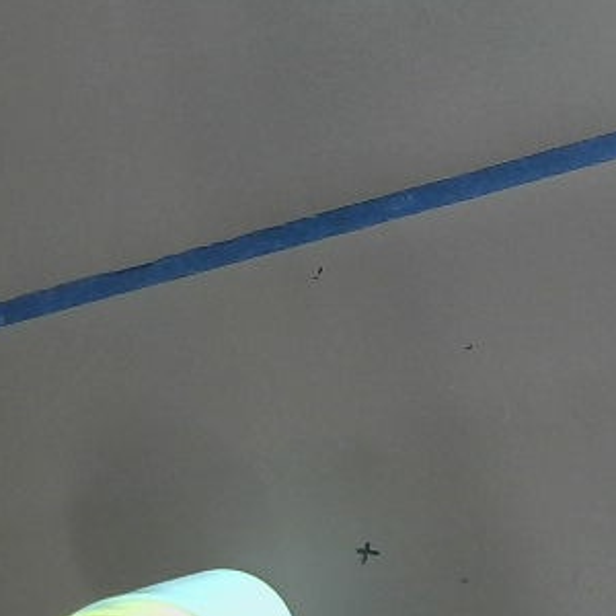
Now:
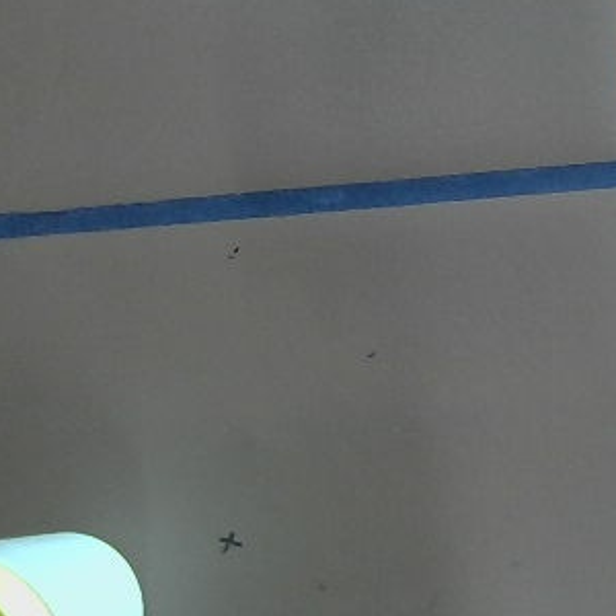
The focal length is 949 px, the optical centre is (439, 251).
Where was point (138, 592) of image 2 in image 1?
[289, 615]
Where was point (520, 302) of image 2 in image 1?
[604, 270]
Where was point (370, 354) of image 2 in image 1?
[468, 346]
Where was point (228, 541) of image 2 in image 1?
[365, 551]
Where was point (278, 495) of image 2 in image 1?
[405, 498]
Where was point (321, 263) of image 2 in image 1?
[404, 268]
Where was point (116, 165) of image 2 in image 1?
[190, 210]
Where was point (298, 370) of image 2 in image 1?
[402, 374]
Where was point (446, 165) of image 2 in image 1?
[507, 151]
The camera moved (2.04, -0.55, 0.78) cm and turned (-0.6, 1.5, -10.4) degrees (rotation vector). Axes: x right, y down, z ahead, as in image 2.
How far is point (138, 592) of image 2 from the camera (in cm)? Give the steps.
In image 1: (289, 615)
Lens distortion: small
Without the rotation = (289, 615) rotated by (0.6, -1.5, 10.4) degrees = (202, 570)
Disparity in x = 202 - 138 = 64 px
Pixels from centre = 202 - 439 = -237 px
Depth = (focal length · move right - pixels from centre · move ahead) / disparity = (949 · 2.04 - (-237) · 0.78) / 64 = (1935.96 - (-184.86)) / 64 = 2120.82 / 64 = 33.1 cm
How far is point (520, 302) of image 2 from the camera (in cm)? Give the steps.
In image 1: (604, 270)
Lens distortion: small
Without the rotation = (604, 270) rotated by (0.6, -1.5, 10.4) degrees = (573, 287)
Disparity in x = 573 - 520 = 53 px
Pixels from centre = 573 - 439 = 134 px
Depth = (focal length · move right - pixels from centre · move ahead) / disparity = (949 · 2.04 - 134 · 0.78) / 53 = (1935.96 - 104.52) / 53 = 1831.44 / 53 = 34.6 cm
